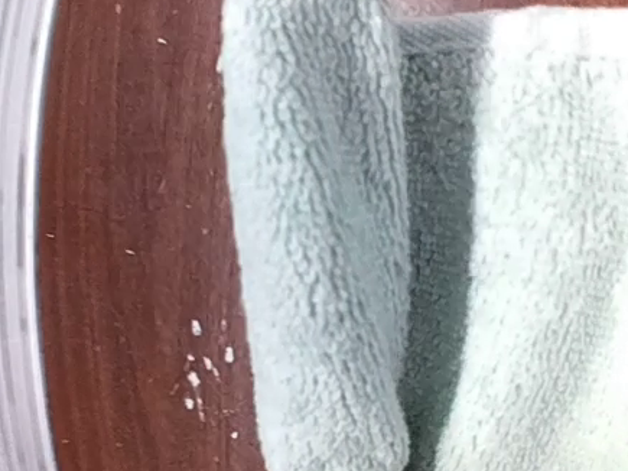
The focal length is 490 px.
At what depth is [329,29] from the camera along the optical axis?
6.6cm

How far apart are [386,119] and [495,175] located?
0.019 m

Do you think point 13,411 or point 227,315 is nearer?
point 227,315

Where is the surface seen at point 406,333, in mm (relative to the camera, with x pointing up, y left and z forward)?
(-16, -15, 79)

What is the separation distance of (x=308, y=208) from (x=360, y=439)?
1.38 inches

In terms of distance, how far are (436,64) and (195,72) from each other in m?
0.073

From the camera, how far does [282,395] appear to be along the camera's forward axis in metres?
0.070

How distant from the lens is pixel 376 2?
6.7 centimetres

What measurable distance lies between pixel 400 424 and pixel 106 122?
13.2cm

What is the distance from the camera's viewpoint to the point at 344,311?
0.069 meters

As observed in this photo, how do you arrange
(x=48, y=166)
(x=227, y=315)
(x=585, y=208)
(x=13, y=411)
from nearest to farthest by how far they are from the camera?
(x=585, y=208), (x=227, y=315), (x=48, y=166), (x=13, y=411)

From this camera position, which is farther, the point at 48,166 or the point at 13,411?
the point at 13,411

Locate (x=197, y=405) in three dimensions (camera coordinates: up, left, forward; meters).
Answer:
(-0.047, 0.033, 0.129)

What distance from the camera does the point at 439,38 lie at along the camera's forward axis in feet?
0.246

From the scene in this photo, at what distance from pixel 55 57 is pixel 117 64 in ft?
0.176

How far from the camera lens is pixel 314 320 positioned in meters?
0.069

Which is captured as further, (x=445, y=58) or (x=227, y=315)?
(x=227, y=315)

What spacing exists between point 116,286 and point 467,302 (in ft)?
0.374

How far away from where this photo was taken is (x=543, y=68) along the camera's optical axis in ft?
0.215

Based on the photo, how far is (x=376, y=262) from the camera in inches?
2.88

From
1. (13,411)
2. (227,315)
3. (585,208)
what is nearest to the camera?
(585,208)

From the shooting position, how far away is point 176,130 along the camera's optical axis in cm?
12.9

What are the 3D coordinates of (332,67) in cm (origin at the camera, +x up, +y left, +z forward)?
(2.4, -0.3, 6.7)
